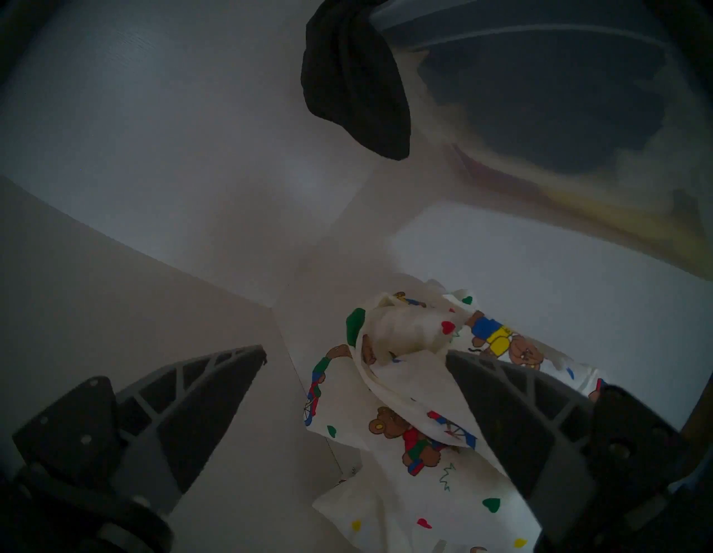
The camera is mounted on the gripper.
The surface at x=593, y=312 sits 19.1 cm from the camera.
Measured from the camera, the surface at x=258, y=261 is 46.9 cm away.
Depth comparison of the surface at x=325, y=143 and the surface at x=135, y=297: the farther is the surface at x=325, y=143.
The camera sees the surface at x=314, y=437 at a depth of 30.7 cm.
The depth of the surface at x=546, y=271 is 23.0 cm.
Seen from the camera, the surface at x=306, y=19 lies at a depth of 33.0 cm.
